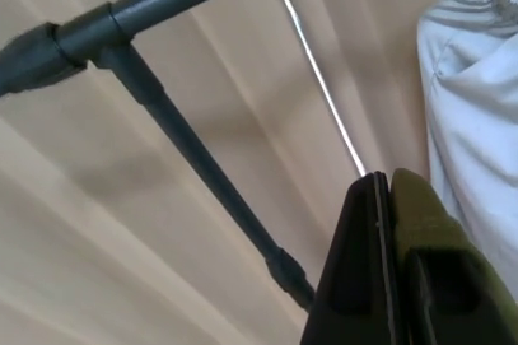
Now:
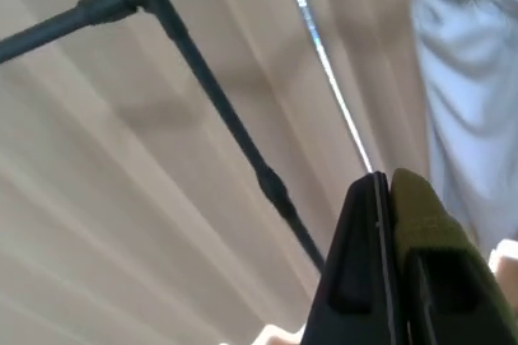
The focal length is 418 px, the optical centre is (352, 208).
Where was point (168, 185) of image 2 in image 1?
[146, 254]
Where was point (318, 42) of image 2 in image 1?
[320, 77]
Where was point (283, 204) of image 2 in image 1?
[299, 290]
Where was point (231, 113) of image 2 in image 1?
[229, 192]
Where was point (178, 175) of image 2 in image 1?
[158, 242]
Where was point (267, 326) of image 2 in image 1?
out of view
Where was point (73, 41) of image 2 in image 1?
[10, 97]
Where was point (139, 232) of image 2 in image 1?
[114, 310]
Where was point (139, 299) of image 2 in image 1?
out of view
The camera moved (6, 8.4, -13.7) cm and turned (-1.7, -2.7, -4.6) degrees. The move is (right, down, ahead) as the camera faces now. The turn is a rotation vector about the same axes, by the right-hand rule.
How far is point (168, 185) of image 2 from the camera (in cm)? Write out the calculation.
Match in image 1: (146, 254)
Lens distortion: small
Without the rotation = (146, 254) rotated by (1.7, 2.7, 4.6) degrees = (168, 225)
Disparity in y = 225 - 185 = 40 px
Pixels from centre = 225 - 208 = 17 px
Depth = (focal length * move down - pixels from centre * move ahead) / disparity = (418 * 8.4 - 17 * (-13.7)) / 40 = (3511.2 - (-232.9)) / 40 = 3744.1 / 40 = 93.6 cm
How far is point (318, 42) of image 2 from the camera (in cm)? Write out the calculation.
Match in image 1: (320, 77)
Lens distortion: small
Without the rotation = (320, 77) rotated by (1.7, 2.7, 4.6) degrees = (351, 62)
Disparity in x = 351 - 318 = 33 px
Pixels from centre = 351 - 352 = -1 px
Depth = (focal length * move right - pixels from centre * move ahead) / disparity = (418 * 6 - (-1) * (-13.7)) / 33 = (2508 - 13.7) / 33 = 2494.3 / 33 = 75.6 cm
